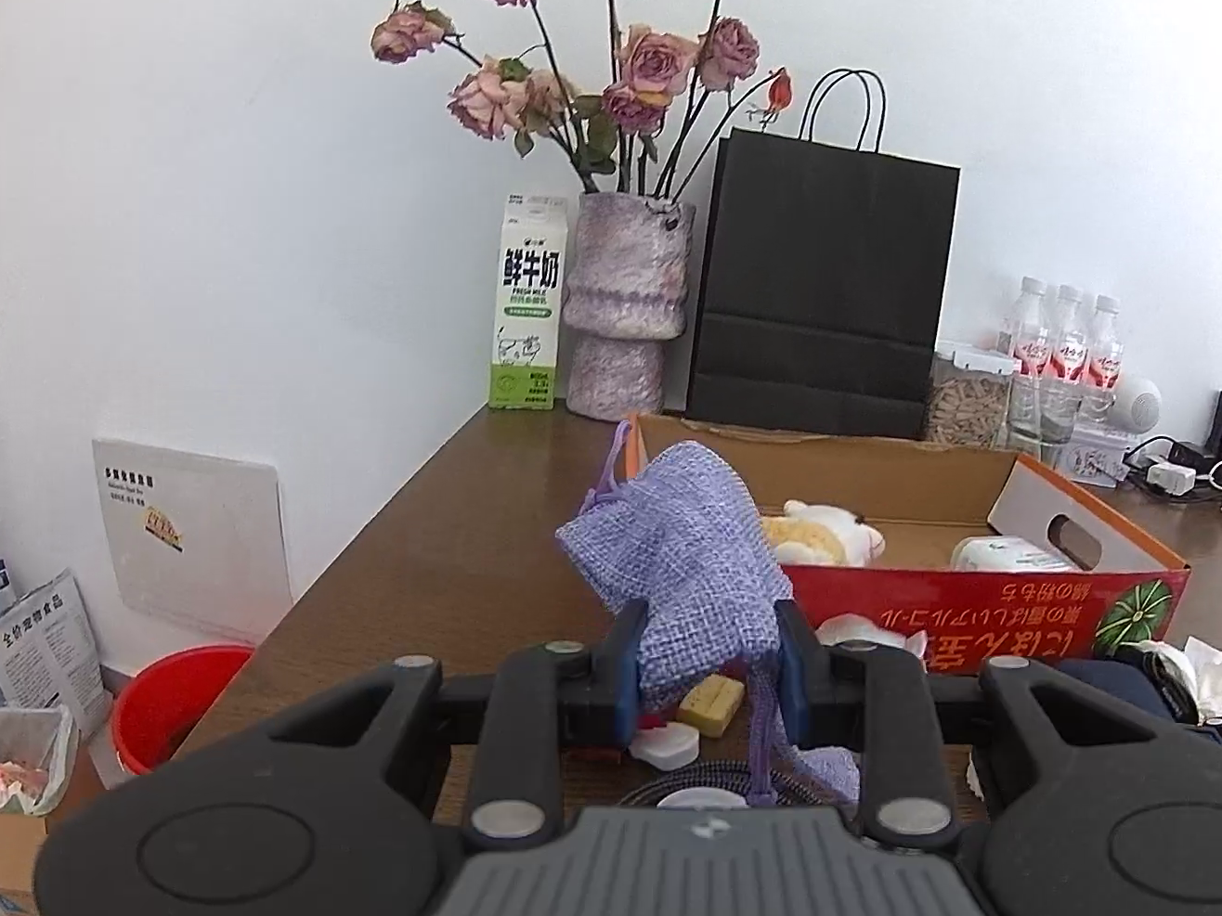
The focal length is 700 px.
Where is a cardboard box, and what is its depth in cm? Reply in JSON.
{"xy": [928, 496], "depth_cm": 55.7}
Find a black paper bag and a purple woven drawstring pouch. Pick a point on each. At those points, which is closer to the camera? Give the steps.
Black paper bag: pixel (824, 262), depth ≈ 70.8 cm
Purple woven drawstring pouch: pixel (674, 538), depth ≈ 15.9 cm
Compare the depths: 15.9 < 70.8
Answer: purple woven drawstring pouch
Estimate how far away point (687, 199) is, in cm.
77.2
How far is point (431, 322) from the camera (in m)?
0.812
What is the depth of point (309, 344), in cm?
81.0
